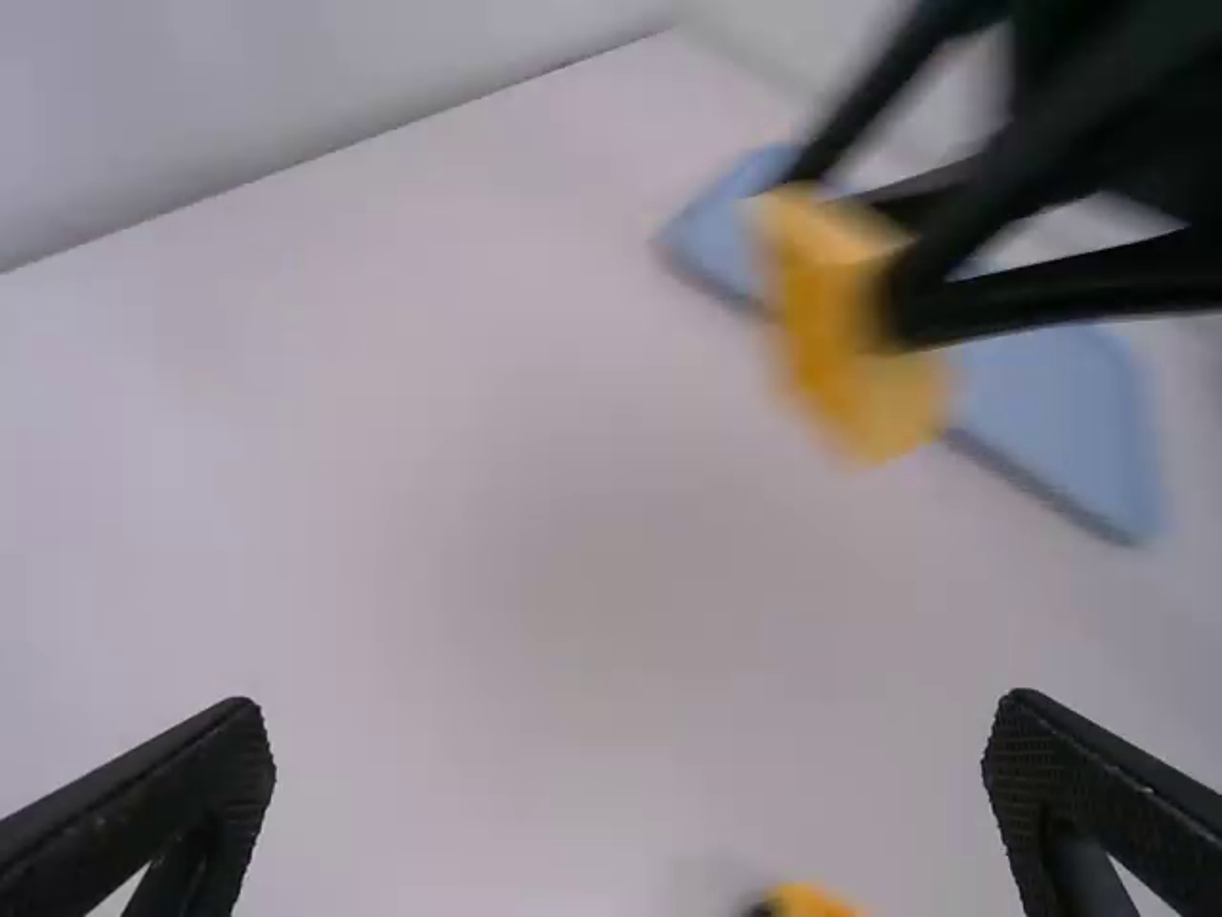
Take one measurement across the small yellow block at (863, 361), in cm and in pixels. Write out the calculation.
Physical size ≈ 4.8 cm
Endpoints: (816, 203), (893, 457)
Apparent size = √((893 - 816)² + (457 - 203)²) = 265 px
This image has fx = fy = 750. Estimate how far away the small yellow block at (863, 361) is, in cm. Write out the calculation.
Depth = focal length · physical size / apparent size = 750 · 4.8 / 265 = 13.6 cm
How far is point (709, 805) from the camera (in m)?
0.28
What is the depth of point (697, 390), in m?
0.44
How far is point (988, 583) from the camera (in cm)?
41.9
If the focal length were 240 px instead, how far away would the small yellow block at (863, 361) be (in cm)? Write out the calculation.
Depth = focal length · physical size / apparent size = 240 · 4.8 / 265 = 4.3 cm
